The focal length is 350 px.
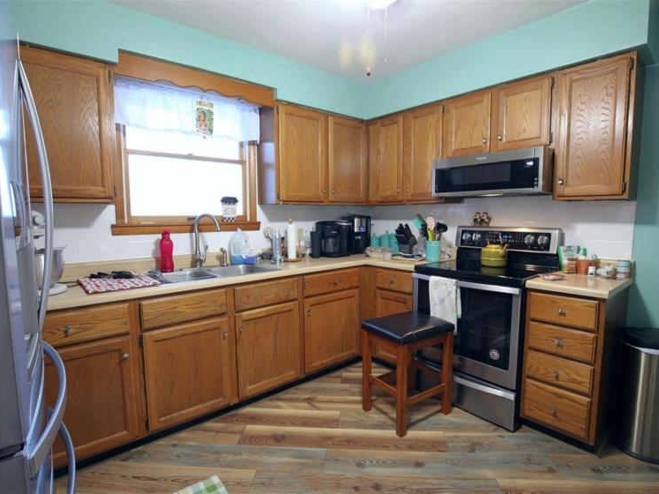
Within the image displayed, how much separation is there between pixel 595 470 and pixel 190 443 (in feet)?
6.94

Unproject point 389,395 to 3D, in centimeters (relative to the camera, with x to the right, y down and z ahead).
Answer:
(42, 105, 246)

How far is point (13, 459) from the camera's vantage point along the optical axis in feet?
2.05

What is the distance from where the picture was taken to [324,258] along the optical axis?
3037mm

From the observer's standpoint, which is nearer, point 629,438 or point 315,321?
point 629,438

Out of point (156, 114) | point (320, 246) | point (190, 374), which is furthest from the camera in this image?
point (320, 246)

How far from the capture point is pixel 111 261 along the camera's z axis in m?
2.24

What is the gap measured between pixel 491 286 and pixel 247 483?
1.68 meters

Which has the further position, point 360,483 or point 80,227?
point 80,227

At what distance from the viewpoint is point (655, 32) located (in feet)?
6.40

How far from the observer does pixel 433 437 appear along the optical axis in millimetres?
2002

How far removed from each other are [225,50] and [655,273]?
123 inches

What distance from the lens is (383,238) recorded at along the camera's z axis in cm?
345

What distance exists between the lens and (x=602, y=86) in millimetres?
2000

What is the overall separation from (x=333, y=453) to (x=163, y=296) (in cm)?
124

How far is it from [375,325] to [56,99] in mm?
2143

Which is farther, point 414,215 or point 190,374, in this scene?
point 414,215

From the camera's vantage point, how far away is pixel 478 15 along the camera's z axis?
7.05ft

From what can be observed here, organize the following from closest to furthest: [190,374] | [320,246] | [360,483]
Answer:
[360,483] → [190,374] → [320,246]

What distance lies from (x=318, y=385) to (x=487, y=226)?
5.87 ft

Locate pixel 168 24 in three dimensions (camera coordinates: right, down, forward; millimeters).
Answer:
(-1016, -1402, 2207)

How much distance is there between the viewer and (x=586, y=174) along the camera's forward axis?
2080 mm

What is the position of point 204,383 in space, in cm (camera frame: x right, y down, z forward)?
(-74, 81, 208)
